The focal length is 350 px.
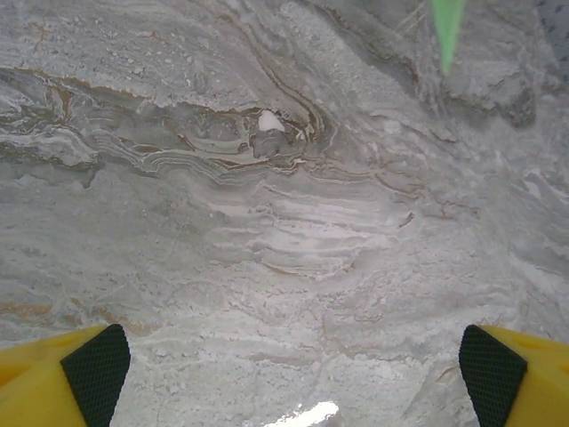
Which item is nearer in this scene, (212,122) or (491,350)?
(491,350)

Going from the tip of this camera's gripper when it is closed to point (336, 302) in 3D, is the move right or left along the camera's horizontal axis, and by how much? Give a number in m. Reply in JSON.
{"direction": "right", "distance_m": 0.034}

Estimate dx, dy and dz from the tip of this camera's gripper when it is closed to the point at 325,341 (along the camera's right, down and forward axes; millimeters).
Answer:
(24, 54, 150)

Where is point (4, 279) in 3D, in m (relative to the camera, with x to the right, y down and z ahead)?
(-0.139, 0.032, 0.169)

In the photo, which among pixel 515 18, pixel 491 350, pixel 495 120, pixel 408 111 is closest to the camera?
pixel 491 350

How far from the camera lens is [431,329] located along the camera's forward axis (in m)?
0.29

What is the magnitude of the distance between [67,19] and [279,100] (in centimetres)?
14.9

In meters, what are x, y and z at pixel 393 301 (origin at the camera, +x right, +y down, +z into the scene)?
(0.084, 0.070, 0.281)

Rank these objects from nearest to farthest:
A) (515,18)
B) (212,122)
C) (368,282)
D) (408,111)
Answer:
(212,122), (368,282), (408,111), (515,18)

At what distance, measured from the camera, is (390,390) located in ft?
0.85

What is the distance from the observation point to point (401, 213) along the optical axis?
0.31 meters

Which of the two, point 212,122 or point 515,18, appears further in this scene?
point 515,18

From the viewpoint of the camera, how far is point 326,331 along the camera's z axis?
24.6 cm

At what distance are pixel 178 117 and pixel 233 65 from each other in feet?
0.22

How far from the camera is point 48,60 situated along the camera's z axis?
0.20 m

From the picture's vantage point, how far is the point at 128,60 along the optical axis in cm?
22.7

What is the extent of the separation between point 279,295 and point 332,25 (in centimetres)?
26.0

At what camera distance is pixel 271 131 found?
267 mm

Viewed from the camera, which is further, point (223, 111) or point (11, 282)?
point (223, 111)

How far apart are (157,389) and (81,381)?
0.13m

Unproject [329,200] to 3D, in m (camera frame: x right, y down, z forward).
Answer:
(0.032, -0.011, 0.276)

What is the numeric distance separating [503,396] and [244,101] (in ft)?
0.78

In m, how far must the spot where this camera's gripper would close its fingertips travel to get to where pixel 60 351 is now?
0.05

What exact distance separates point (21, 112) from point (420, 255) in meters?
0.30

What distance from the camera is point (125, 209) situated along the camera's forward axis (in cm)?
20.3

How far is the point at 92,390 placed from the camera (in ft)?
0.26

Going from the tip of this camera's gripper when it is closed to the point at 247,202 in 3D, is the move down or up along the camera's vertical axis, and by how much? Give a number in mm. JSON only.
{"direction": "up", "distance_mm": 43}
